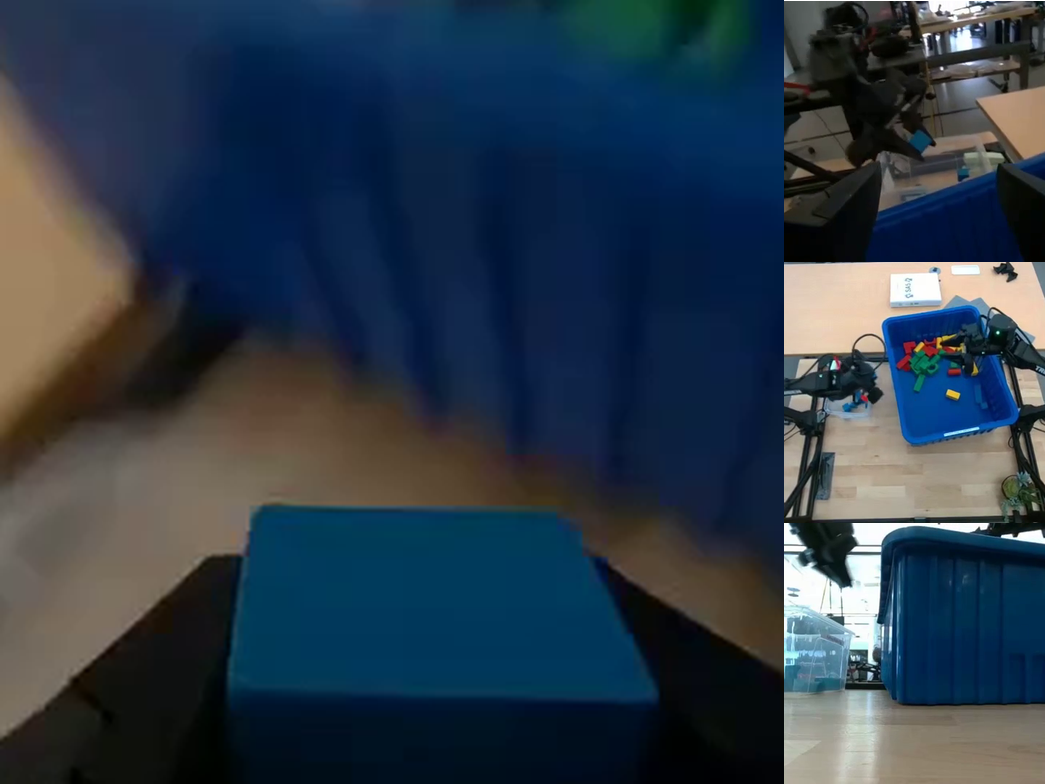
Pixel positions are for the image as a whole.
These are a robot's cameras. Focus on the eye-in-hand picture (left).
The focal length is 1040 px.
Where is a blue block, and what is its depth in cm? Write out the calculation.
Location: (443, 680)
Endpoints: (228, 748), (648, 748)
Size in pixels = 648 - 228 = 420 px
Real size ≈ 3.0 cm
Distance from the camera = focal length * real size / size in pixels = 1040 * 3.0 / 420 = 7.4 cm
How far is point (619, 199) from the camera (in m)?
0.18
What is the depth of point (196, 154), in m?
0.27
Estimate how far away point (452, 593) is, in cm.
8.6
